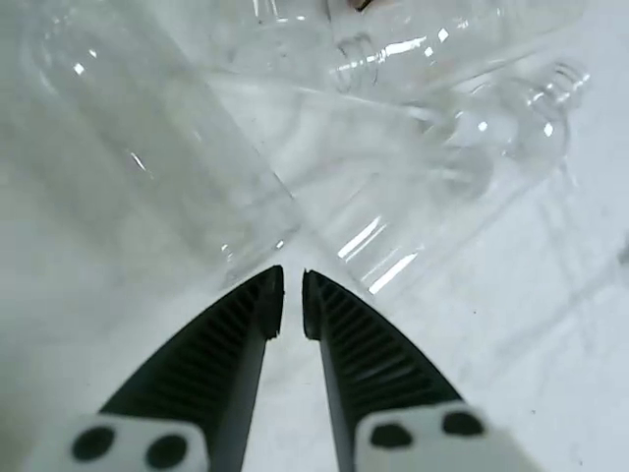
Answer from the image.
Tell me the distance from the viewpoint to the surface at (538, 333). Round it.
9 in.
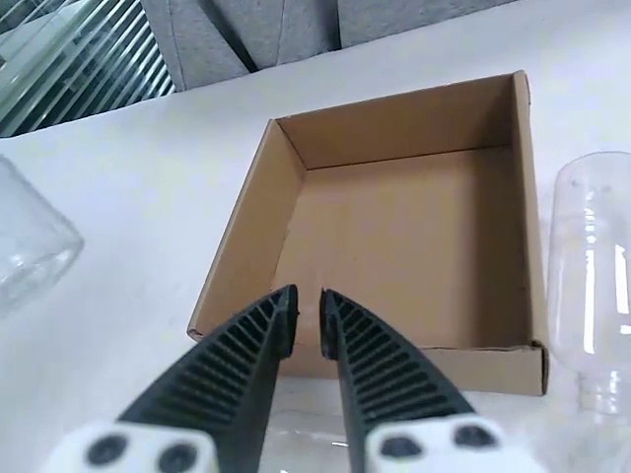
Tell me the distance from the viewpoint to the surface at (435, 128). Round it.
11 in.
